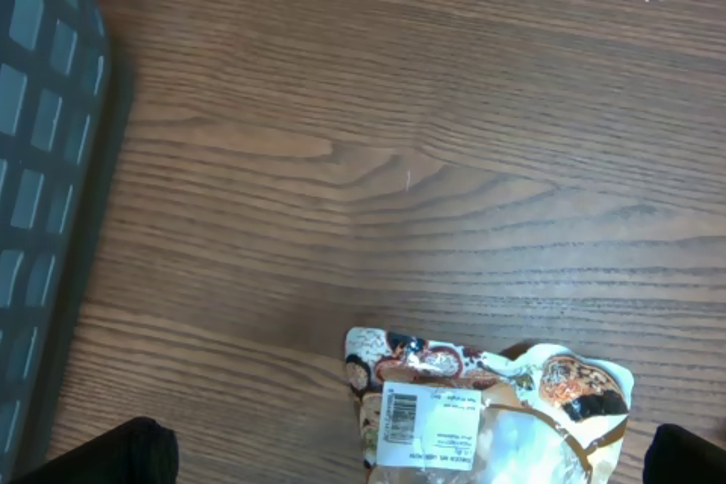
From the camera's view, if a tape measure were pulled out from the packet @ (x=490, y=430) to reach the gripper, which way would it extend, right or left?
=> Left.
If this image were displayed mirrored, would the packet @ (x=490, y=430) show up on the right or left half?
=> Left.
